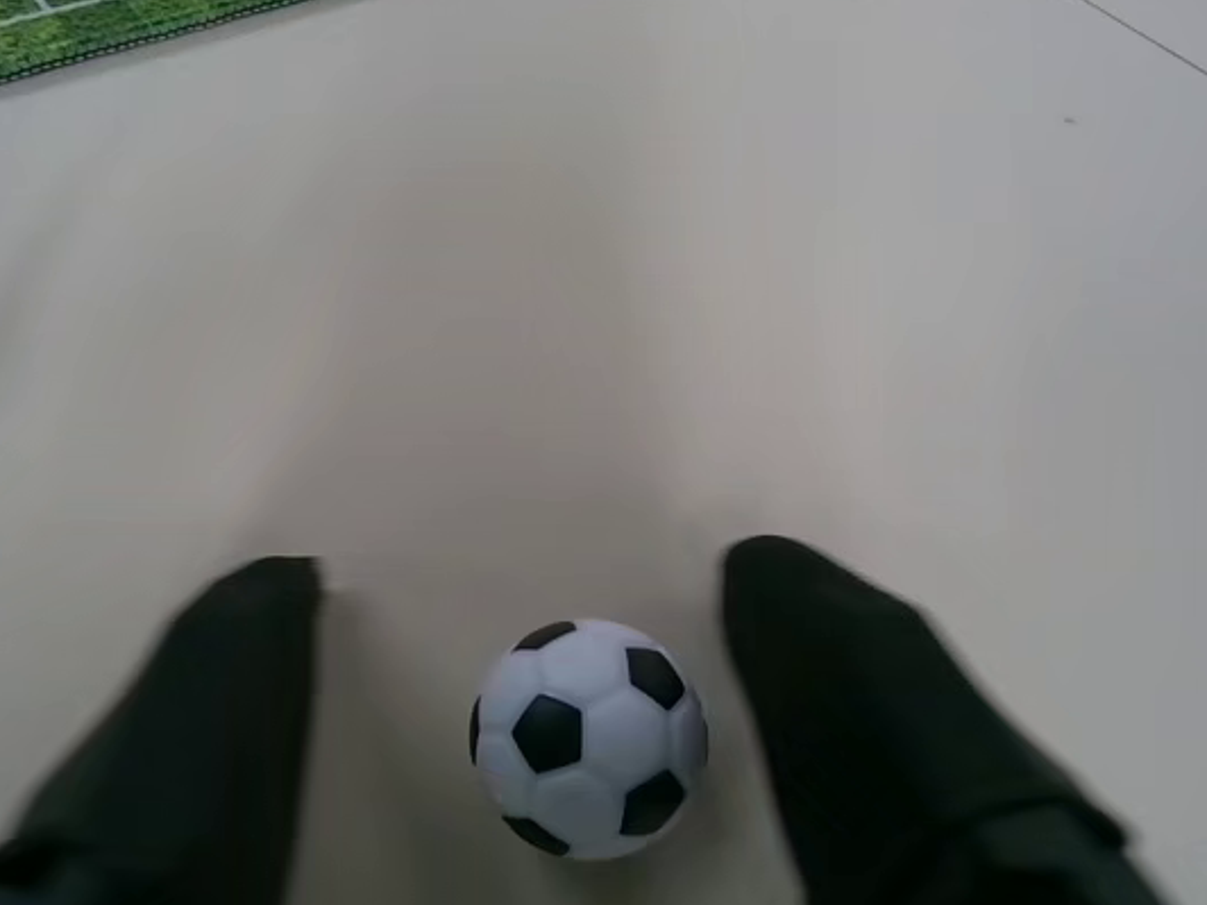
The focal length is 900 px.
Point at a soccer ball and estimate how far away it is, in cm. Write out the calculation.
Location: (588, 736)
Opposite edges: (535, 631), (646, 844)
Apparent span = √((646 − 535)² + (844 − 631)²) = 240 px
Actual span ≈ 2.3 cm
Depth = focal length × actual span / apparent span = 900 × 2.3 / 240 = 8.6 cm
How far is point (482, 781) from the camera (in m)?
0.09
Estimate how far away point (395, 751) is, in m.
0.09
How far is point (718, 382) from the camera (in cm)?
12.4
